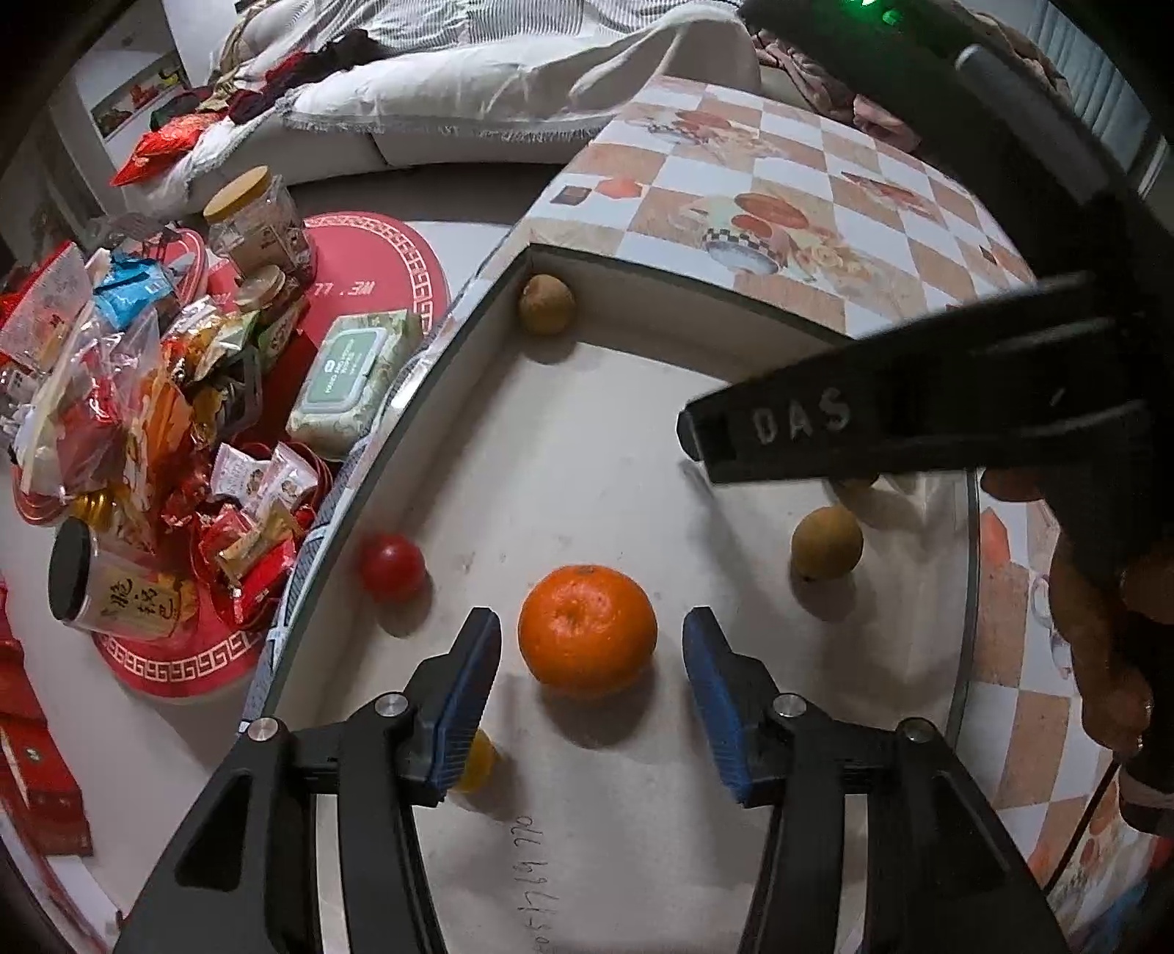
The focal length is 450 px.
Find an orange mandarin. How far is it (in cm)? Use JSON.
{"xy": [588, 630], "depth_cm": 11.2}
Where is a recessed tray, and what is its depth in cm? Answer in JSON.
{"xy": [588, 441], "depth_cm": 17.1}
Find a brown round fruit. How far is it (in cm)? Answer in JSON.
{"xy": [545, 305], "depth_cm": 17.3}
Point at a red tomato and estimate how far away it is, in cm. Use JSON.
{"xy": [391, 567], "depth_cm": 13.4}
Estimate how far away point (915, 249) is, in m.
0.238
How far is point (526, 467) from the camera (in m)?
0.167
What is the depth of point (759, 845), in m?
0.112
